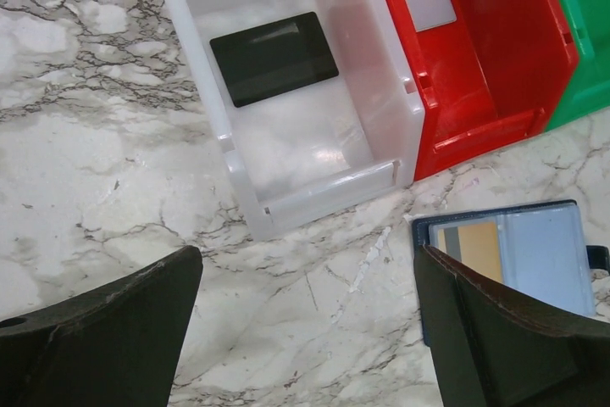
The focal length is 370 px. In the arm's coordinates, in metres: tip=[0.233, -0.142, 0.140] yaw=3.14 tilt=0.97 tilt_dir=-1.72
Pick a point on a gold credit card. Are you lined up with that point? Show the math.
Gold credit card: at (467, 241)
Going straight down, the gripper lands at: (280, 247)
Offset right in the image ~ 0.148 m
Offset up in the image ~ 0.004 m
Image right, in the arm's axes = (cos(yaw), sin(yaw)) = (cos(3.14), sin(3.14)) = (-1.000, 0.002)
Image up, in the arm's axes = (-sin(yaw), cos(yaw)) = (-0.002, -1.000)
Move = offset right * image right + offset up * image up = 0.148 * (-1.000, 0.002) + 0.004 * (-0.002, -1.000) = (-0.148, -0.004) m
New position = tip + move = (0.233, -0.142) + (-0.148, -0.004) = (0.085, -0.146) m
Distance to move = sqrt((-0.148)**2 + (-0.004)**2) = 0.148 m
Lined up (within 0.02 m)? 0.148 >= 0.02, so no
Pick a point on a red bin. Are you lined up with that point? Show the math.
Red bin: at (491, 61)
Going straight down, the gripper lands at: (280, 247)
Offset right in the image ~ 0.170 m
Offset up in the image ~ 0.151 m
Image right, in the arm's axes = (cos(yaw), sin(yaw)) = (cos(3.14), sin(3.14)) = (-1.000, 0.002)
Image up, in the arm's axes = (-sin(yaw), cos(yaw)) = (-0.002, -1.000)
Move = offset right * image right + offset up * image up = 0.170 * (-1.000, 0.002) + 0.151 * (-0.002, -1.000) = (-0.170, -0.151) m
New position = tip + move = (0.233, -0.142) + (-0.170, -0.151) = (0.063, -0.293) m
Distance to move = sqrt((-0.170)**2 + (-0.151)**2) = 0.227 m
Lined up (within 0.02 m)? 0.227 >= 0.02, so no
